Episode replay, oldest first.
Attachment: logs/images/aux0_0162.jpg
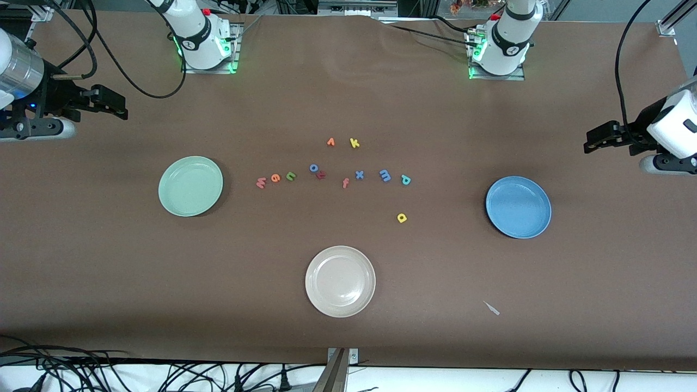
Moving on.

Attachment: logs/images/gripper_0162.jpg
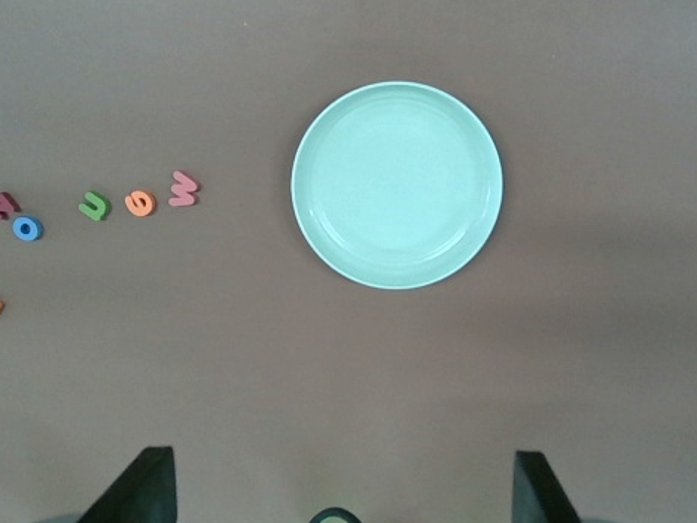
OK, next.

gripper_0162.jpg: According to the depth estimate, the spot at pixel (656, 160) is 53 centimeters from the camera.
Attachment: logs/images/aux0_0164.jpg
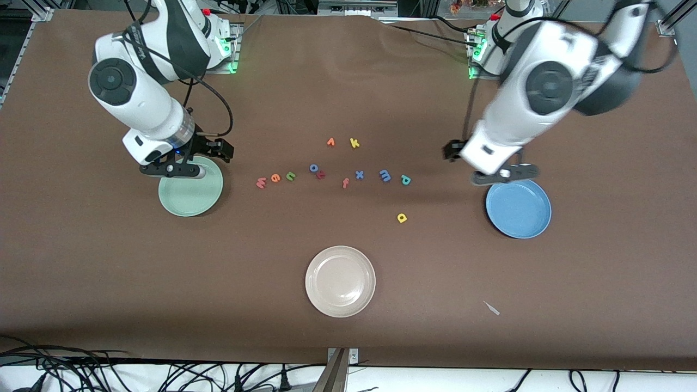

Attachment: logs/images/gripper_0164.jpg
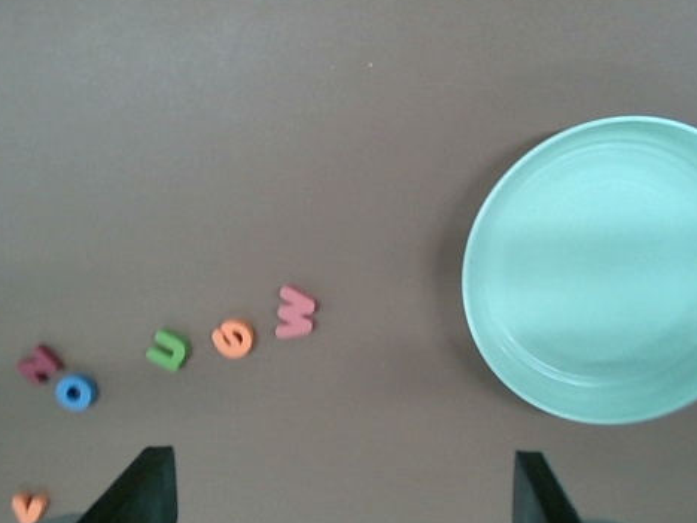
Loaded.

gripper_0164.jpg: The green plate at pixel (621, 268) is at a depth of 37 centimeters.
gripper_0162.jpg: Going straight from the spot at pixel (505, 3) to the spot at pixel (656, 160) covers 21 centimeters.
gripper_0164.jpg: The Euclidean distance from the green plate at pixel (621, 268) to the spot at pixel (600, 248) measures 2 centimeters.
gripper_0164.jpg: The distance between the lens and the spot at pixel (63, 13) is 37 centimeters.
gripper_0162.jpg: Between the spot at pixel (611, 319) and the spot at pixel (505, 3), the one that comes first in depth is the spot at pixel (505, 3).
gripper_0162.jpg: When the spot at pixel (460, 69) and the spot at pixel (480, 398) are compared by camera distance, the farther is the spot at pixel (480, 398).
